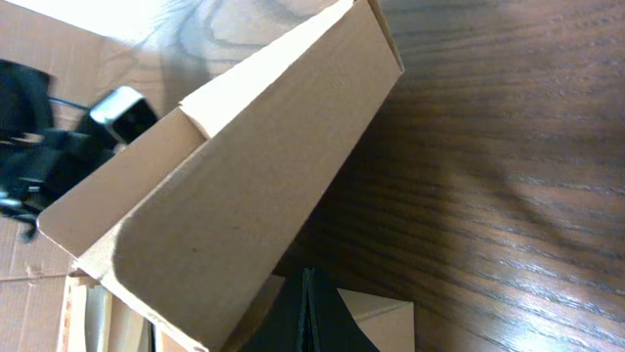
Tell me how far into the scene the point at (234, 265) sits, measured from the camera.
7.9 centimeters.

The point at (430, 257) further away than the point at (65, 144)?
no

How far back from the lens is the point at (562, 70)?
It's roughly 11.2 centimeters from the lens.

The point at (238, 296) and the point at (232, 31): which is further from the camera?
The point at (232, 31), it's more distant.

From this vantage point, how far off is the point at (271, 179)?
I'd estimate 8.8 centimeters.

